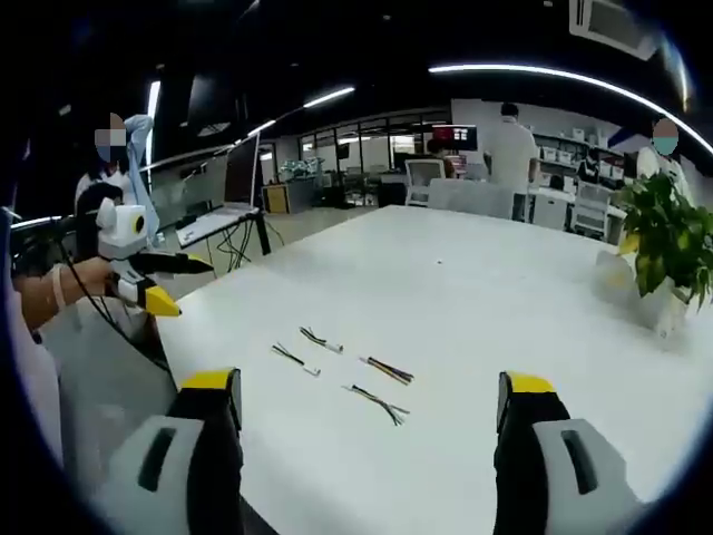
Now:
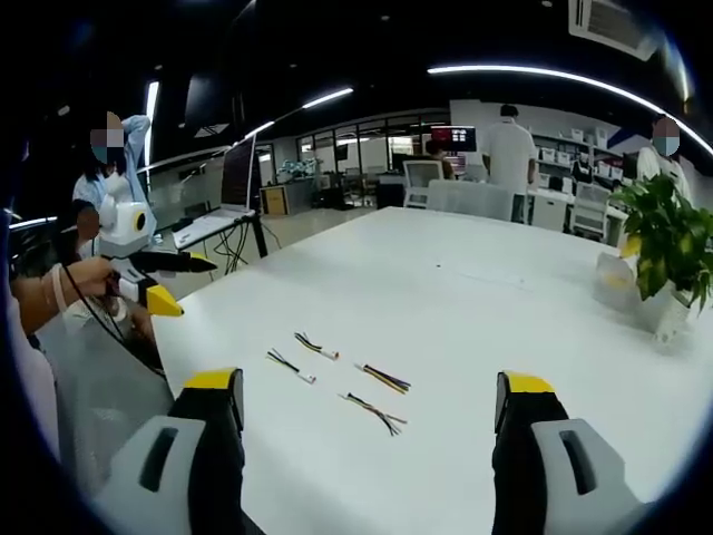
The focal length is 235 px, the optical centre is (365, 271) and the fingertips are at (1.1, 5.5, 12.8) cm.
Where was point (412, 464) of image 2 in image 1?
[415, 453]
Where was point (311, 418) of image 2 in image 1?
[315, 409]
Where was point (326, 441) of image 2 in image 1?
[331, 432]
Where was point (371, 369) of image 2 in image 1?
[375, 361]
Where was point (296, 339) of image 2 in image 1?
[301, 333]
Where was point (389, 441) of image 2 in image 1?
[391, 432]
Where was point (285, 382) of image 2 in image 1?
[290, 375]
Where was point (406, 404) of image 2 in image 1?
[408, 394]
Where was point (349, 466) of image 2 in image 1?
[352, 456]
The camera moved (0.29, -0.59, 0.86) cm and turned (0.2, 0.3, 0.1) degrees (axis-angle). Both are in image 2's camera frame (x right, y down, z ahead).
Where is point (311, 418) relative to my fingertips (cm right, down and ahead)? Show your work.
Same point in image 1: (315, 409)
Lens distortion: too large to triangulate
Estimated depth ≈ 23.0 cm
Right of the camera ≈ -6.3 cm
Down from the camera ≈ 17.1 cm
From the fingertips = (right, down, depth) - fingertips = (-6.3, 17.1, 23.0) - (1.1, 5.5, 12.8) = (-7.4, 11.6, 10.2) cm
Between the fingers? no
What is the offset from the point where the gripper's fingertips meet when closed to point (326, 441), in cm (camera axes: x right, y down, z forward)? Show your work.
Same point in image 1: (331, 432)
Lens distortion: too large to triangulate
Estimated depth ≈ 20.3 cm
Right of the camera ≈ -4.2 cm
Down from the camera ≈ 18.5 cm
From the fingertips = (right, down, depth) - fingertips = (-4.2, 18.5, 20.3) - (1.1, 5.5, 12.8) = (-5.3, 13.0, 7.5) cm
Between the fingers? no
